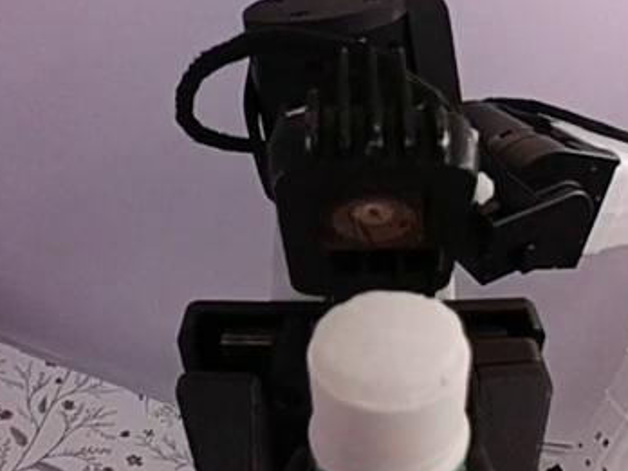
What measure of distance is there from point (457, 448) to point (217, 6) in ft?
1.907

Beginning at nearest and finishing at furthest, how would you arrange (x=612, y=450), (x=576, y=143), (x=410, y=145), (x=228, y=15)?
(x=410, y=145), (x=576, y=143), (x=612, y=450), (x=228, y=15)

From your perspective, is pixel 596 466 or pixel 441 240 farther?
pixel 596 466

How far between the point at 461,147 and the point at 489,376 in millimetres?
71

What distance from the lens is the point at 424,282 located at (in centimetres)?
12.9

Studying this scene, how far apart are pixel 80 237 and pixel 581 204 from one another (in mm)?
598

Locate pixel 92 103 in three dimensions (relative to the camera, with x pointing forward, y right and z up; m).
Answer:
(0.631, -0.243, 0.137)

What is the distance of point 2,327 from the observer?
76.5 cm

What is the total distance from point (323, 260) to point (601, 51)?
1.818ft

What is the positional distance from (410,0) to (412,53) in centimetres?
2.3

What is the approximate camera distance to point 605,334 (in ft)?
2.297

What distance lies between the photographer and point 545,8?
21.51 inches

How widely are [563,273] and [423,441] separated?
26.31 inches

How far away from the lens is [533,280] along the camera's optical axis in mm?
679

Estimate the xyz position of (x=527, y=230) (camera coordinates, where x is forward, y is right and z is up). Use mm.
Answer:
(233, 84, 1)

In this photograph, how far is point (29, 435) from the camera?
587 mm

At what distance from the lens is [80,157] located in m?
0.656

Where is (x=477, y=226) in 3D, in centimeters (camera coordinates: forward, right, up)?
(23.3, 6.3, 0.3)

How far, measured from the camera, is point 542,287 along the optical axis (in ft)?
2.237

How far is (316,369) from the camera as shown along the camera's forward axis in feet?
0.211

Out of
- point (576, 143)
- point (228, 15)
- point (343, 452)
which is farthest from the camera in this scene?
point (228, 15)

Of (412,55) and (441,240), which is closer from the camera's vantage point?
(441,240)

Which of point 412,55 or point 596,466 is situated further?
point 596,466
